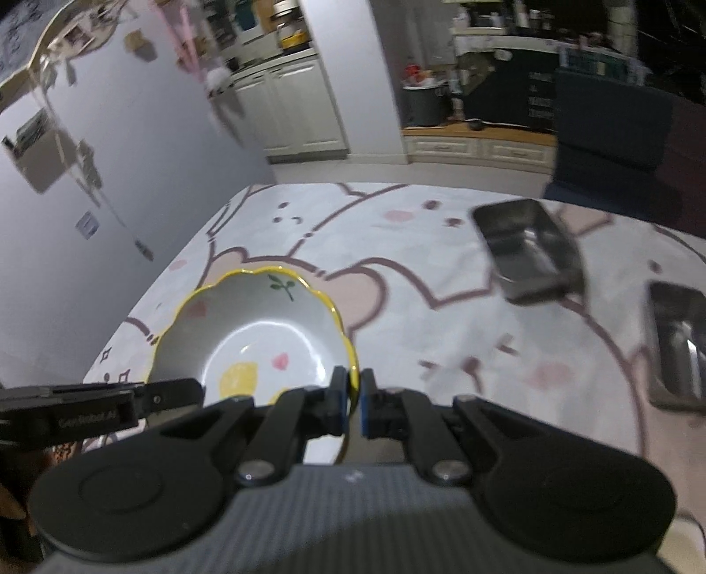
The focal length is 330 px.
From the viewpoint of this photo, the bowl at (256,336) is 19.4 cm away.
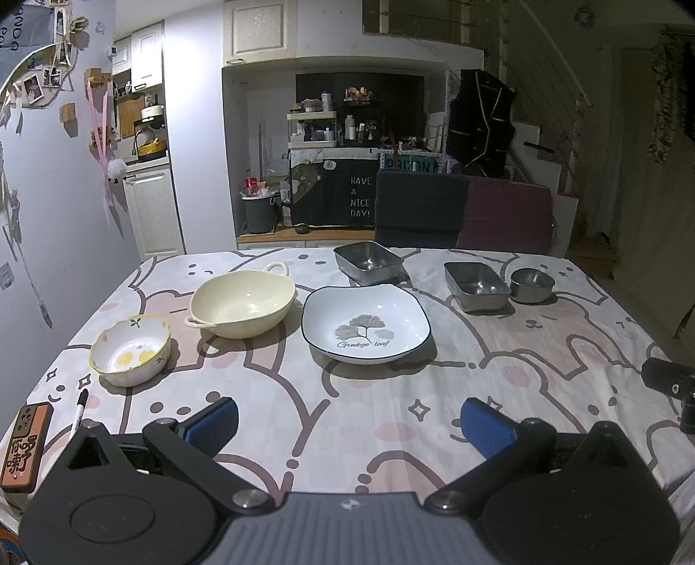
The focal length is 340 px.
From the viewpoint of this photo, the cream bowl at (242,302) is 61.3 cm away.
